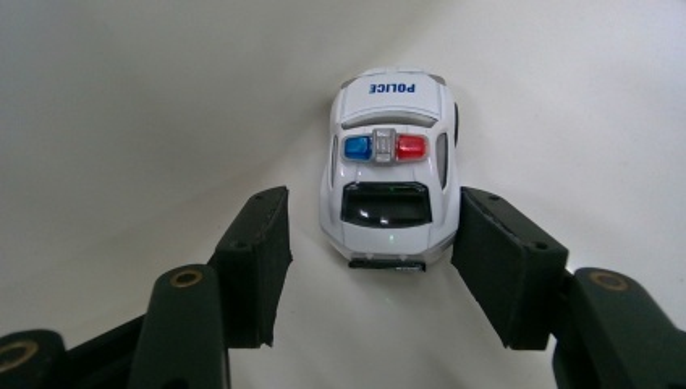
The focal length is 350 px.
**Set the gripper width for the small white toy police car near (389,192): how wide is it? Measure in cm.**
Best guess: 3.5 cm.

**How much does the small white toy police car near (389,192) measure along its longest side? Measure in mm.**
About 57 mm, I think.

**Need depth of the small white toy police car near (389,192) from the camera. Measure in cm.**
Its depth is about 9.2 cm.

